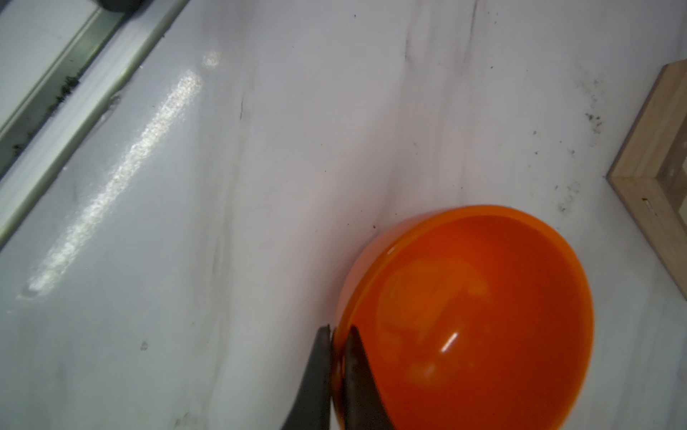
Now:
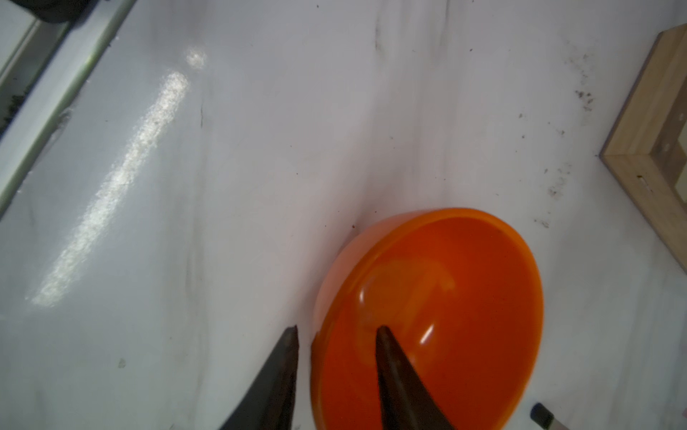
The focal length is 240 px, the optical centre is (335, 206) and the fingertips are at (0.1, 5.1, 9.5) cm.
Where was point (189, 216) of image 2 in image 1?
[221, 204]
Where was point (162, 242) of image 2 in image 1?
[193, 227]
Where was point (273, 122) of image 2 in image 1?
[306, 120]
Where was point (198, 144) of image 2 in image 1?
[236, 136]
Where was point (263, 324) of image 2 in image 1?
[282, 316]
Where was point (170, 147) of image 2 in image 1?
[210, 136]
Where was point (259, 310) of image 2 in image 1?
[281, 303]
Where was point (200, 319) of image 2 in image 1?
[223, 307]
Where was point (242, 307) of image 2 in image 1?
[264, 299]
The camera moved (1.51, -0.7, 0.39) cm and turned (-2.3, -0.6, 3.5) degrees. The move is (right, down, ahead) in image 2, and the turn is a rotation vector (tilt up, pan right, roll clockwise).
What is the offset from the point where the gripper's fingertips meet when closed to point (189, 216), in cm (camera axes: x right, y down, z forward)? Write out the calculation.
Same point in image 1: (221, 204)
Lens distortion: small
With the camera's turn undone = (221, 204) rotated by (2.3, 0.6, -3.5) degrees = (224, 201)
Parallax in x = 224 − 189 = 35 px
Pixels from centre = 224 − 335 = -111 px
Depth = (focal length × move right − pixels from centre × move ahead) / parallax = (240 × 1.51 − (-111) × 0.39) / 35 = (362.4 − (-43.29)) / 35 = 405.69 / 35 = 11.6 cm
Right of the camera = (x − centre x) × depth / focal length = (189 − 335) × 11.6 / 240 = -7.1 cm
Down from the camera = (y − centre y) × depth / focal length = (216 − 206) × 11.6 / 240 = 0.5 cm
Offset = (right, down, depth) − fingertips = (-7.1, 0.5, 11.6) − (0.1, 5.1, 9.5) = (-7.2, -4.6, 2.1) cm
Between the fingers? no
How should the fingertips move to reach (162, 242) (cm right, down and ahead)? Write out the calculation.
Same point in image 1: (193, 227)
Lens distortion: small
With the camera's turn undone = (193, 227) rotated by (2.3, 0.6, -3.5) degrees = (198, 226)
Parallax in x = 198 − 162 = 36 px
Pixels from centre = 198 − 335 = -137 px
Depth = (focal length × move right − pixels from centre × move ahead) / parallax = (240 × 1.51 − (-137) × 0.39) / 36 = (362.4 − (-53.43)) / 36 = 415.83 / 36 = 11.6 cm
Right of the camera = (x − centre x) × depth / focal length = (162 − 335) × 11.6 / 240 = -8.4 cm
Down from the camera = (y − centre y) × depth / focal length = (242 − 206) × 11.6 / 240 = 1.7 cm
Offset = (right, down, depth) − fingertips = (-8.4, 1.7, 11.6) − (0.1, 5.1, 9.5) = (-8.5, -3.4, 2.1) cm
Between the fingers? no
